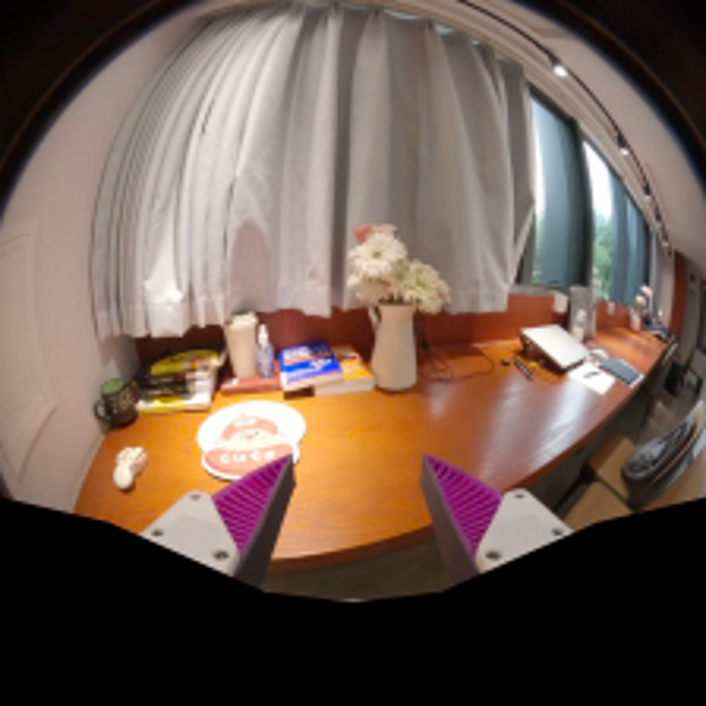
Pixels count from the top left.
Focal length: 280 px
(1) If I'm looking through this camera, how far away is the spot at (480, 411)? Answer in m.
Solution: 0.597 m
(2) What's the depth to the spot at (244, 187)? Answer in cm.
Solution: 48.6 cm
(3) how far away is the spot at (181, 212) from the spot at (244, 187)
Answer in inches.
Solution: 5.8 in
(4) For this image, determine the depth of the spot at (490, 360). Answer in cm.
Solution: 86.5 cm
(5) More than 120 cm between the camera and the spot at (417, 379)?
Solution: no
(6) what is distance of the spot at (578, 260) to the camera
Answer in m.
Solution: 1.160 m
